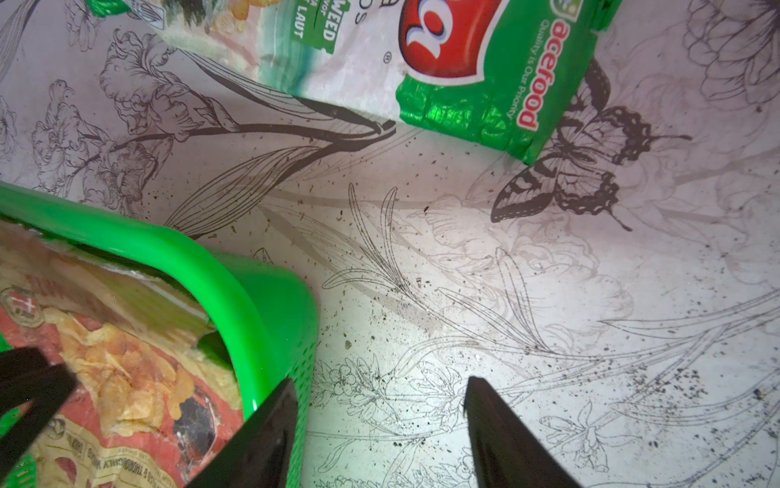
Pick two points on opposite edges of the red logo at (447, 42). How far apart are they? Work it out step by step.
Physical span ≈ 4.5 cm
Opposite edges: (399, 42), (488, 42)
Span in pixels = 488 - 399 = 89 px
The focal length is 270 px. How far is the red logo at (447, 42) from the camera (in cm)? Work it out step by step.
Depth = focal length · physical span / span in pixels = 270 · 4.5 / 89 = 13.7 cm
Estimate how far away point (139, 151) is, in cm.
24.1
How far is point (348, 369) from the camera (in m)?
0.200
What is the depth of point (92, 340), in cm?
14.9
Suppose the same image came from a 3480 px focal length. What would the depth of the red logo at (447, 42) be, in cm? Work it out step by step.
Depth = focal length · physical span / span in pixels = 3480 · 4.5 / 89 = 176.0 cm
